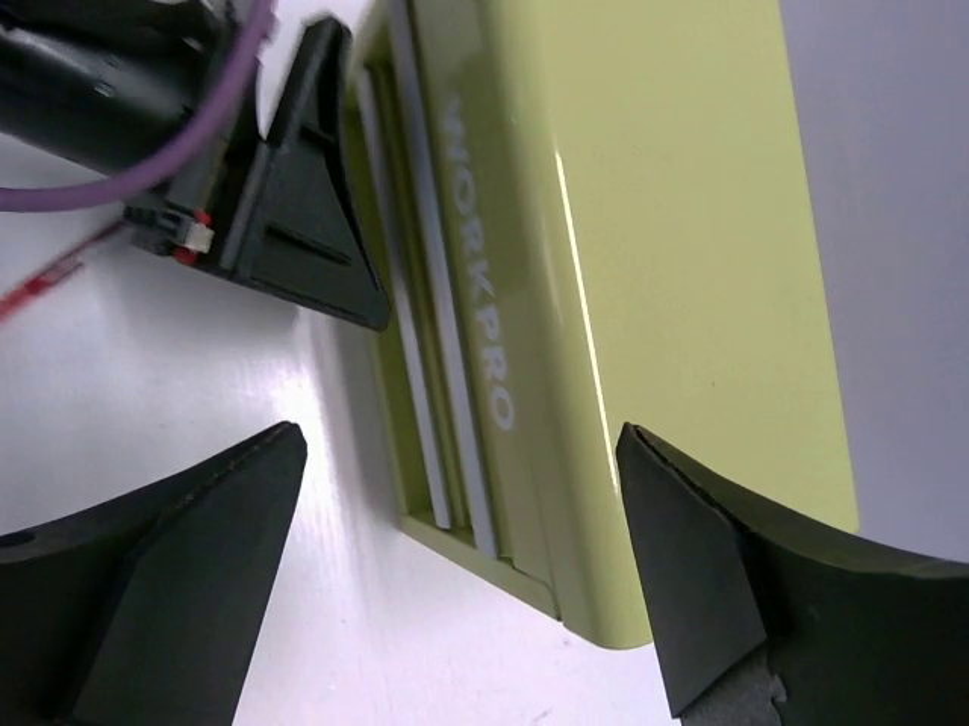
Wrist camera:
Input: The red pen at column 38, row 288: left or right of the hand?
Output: Left.
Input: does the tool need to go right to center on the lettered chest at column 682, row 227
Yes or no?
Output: Yes.
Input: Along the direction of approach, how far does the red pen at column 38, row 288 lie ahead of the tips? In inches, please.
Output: 5.2 in.
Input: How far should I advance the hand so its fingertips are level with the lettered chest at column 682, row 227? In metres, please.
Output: 0.095 m.
